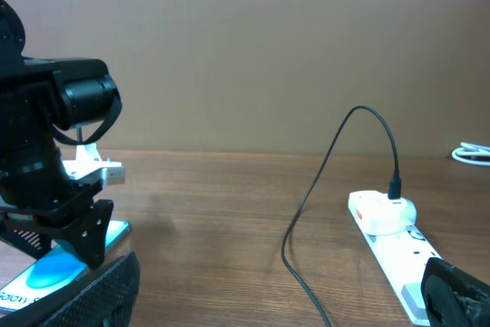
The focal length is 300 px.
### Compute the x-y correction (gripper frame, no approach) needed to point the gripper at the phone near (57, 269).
Left by 9.9 inches; down by 6.8 inches

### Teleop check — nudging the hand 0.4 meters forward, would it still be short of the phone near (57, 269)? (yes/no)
No

